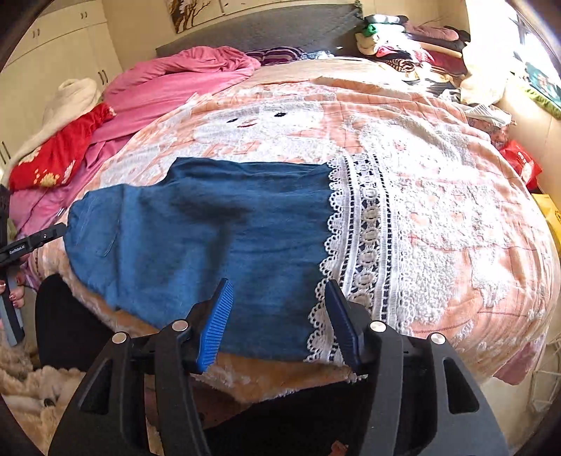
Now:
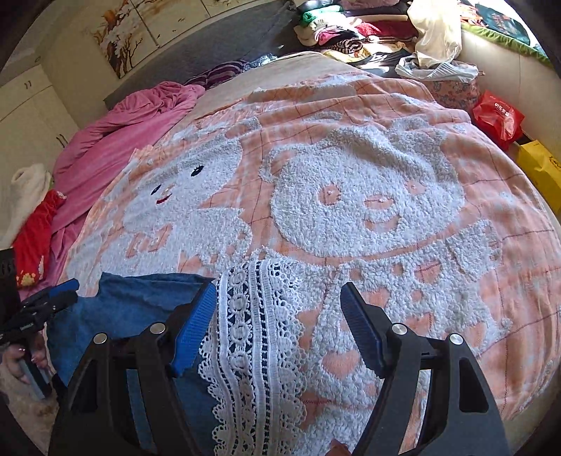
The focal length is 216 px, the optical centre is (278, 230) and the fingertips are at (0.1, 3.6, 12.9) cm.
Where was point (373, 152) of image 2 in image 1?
[425, 134]
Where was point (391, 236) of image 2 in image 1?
[436, 175]
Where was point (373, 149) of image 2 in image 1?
[426, 132]
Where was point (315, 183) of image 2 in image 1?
[389, 138]
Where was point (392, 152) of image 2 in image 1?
[437, 138]
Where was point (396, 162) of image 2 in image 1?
[439, 143]
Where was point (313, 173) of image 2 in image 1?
[387, 134]
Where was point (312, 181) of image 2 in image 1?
[387, 137]
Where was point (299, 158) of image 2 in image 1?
[375, 124]
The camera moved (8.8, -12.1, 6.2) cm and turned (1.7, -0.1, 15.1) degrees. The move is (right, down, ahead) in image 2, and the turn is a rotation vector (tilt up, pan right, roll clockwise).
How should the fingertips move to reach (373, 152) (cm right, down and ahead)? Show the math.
In image 1: (425, 134)
Lens distortion: too large to triangulate
Depth by eye ≈ 20.9 cm
Right of the camera ≈ 10.4 cm
Down from the camera ≈ -8.6 cm
From the fingertips = (right, down, depth) - fingertips = (10.4, -8.6, 20.9) - (0.1, 3.6, 12.9) = (10.3, -12.2, 8.0) cm
If I closed now, would that point be between the fingertips? no
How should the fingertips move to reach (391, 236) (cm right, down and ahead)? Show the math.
In image 1: (436, 175)
Lens distortion: too large to triangulate
Depth by eye ≈ 15.8 cm
Right of the camera ≈ 9.2 cm
Down from the camera ≈ 0.4 cm
From the fingertips = (right, down, depth) - fingertips = (9.2, 0.4, 15.8) - (0.1, 3.6, 12.9) = (9.1, -3.2, 2.9) cm
If I closed now, would that point be between the fingertips? no
